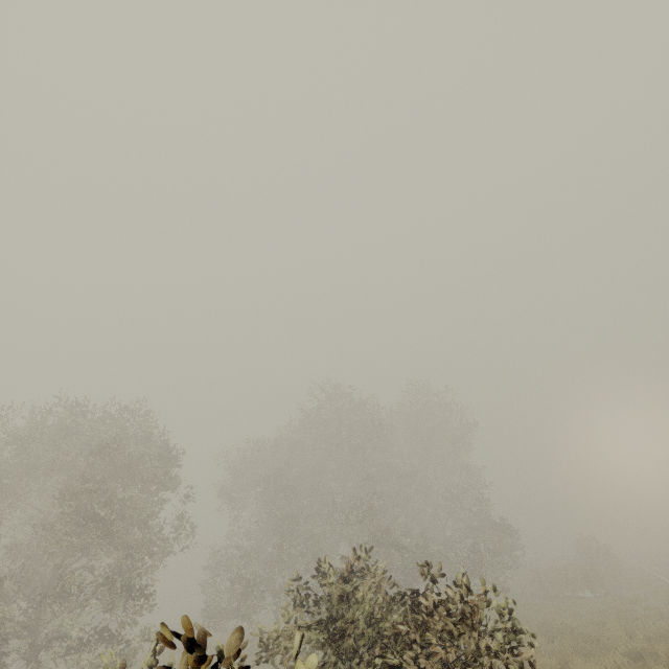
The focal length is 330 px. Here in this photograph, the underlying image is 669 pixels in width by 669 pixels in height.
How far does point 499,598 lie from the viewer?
3066 centimetres

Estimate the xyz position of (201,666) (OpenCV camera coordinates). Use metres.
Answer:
(-0.50, 1.23, 1.24)

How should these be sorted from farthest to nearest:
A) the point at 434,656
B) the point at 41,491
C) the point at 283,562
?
1. the point at 283,562
2. the point at 41,491
3. the point at 434,656

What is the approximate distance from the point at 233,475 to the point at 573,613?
23784mm

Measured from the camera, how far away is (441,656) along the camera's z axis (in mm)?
5016

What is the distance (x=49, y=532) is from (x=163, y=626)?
1708cm

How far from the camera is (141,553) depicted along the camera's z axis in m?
13.3

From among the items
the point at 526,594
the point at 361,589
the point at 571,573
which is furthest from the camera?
the point at 526,594

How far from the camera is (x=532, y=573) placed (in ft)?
98.9

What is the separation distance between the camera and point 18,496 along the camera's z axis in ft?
49.6

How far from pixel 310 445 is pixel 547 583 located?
21.9 metres

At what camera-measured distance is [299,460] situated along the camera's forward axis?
26.7m

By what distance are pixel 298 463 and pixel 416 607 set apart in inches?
928

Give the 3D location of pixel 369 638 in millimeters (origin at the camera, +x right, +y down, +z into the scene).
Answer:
(640, 5553, 6117)

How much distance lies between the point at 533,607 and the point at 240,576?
18926 millimetres

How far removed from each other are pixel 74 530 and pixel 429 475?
32595 mm

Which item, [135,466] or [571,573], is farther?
[571,573]

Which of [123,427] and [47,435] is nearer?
[47,435]

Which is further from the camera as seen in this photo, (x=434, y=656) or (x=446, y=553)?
(x=446, y=553)

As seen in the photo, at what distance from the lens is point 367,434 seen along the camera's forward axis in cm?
2528
